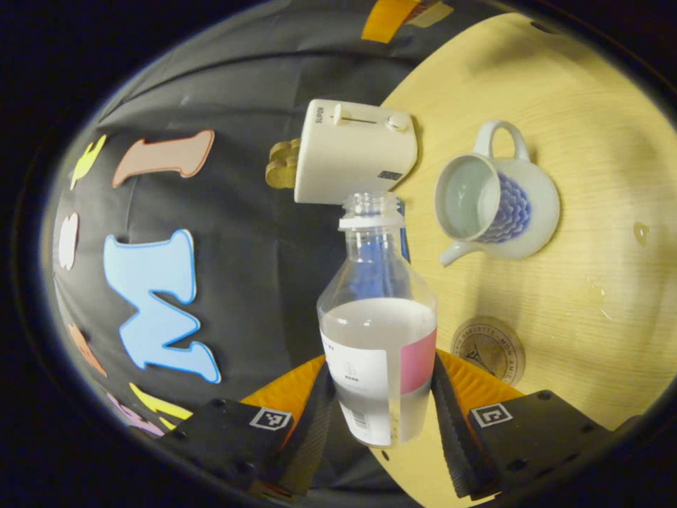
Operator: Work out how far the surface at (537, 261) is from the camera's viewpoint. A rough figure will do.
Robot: 14 cm
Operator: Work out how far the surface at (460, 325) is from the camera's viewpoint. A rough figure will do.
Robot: 23 cm
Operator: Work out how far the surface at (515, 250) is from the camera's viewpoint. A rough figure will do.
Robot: 13 cm
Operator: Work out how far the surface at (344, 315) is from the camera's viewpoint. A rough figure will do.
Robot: 9 cm
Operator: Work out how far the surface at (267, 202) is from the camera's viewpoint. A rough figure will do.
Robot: 40 cm
